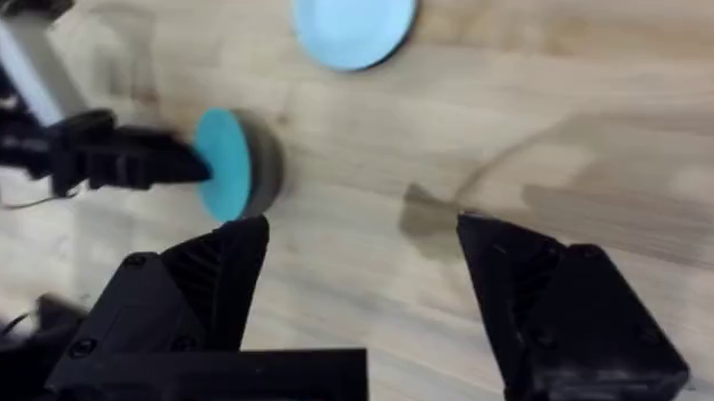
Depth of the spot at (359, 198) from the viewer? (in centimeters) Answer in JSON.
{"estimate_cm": 38.5}

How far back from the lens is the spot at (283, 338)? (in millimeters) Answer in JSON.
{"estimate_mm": 435}

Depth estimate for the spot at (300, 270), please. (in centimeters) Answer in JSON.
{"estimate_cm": 41.7}

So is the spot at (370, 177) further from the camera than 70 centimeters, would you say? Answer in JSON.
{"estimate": false}

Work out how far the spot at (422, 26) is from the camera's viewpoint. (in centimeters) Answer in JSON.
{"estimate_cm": 35.0}

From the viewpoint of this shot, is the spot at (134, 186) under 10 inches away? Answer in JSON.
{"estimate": false}

